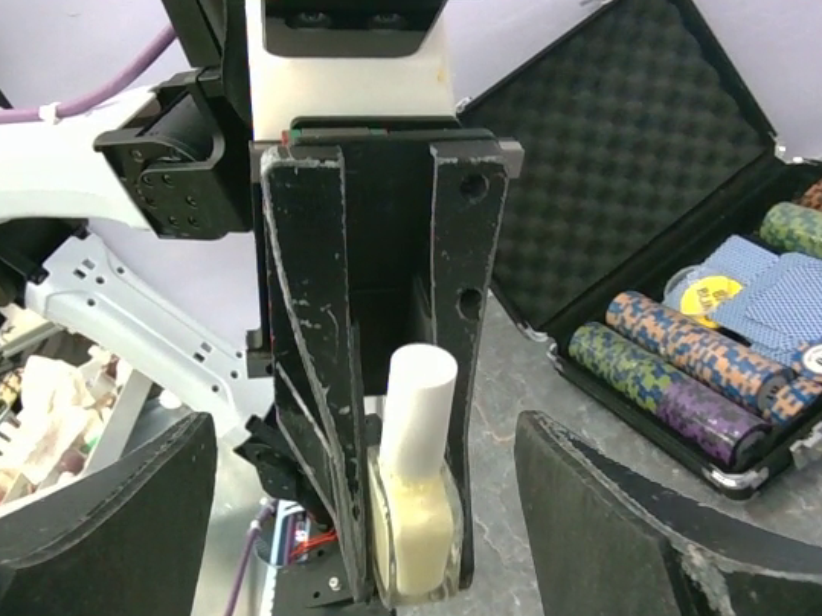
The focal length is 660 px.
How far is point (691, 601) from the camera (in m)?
0.07
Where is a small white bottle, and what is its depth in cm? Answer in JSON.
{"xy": [411, 479], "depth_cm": 16.3}
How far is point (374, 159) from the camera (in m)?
0.18
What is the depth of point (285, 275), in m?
0.18
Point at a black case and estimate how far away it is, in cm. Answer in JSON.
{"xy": [658, 177], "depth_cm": 60.4}
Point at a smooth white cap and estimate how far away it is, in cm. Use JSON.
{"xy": [423, 365], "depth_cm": 15.2}
